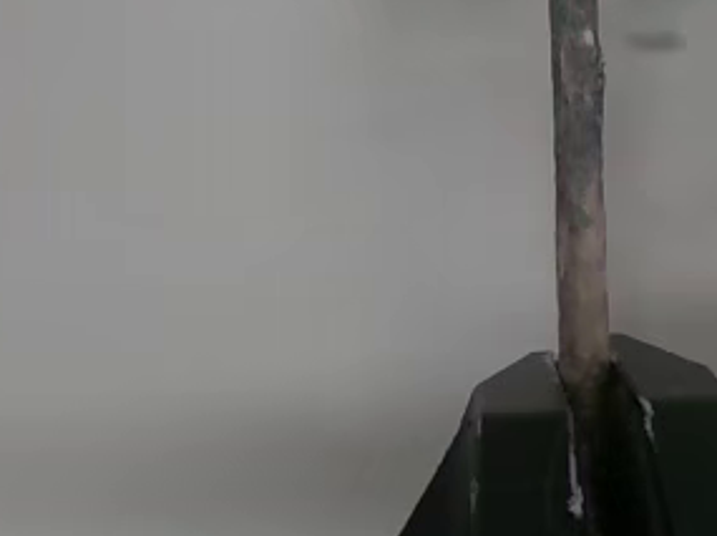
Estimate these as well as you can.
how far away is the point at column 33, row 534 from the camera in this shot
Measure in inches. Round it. 5
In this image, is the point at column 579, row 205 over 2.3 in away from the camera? Yes
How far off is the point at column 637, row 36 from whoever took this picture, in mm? 110
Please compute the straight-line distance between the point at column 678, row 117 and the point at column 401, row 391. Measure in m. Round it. 0.04
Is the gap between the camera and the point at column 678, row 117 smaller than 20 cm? Yes
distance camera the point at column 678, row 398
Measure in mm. 77
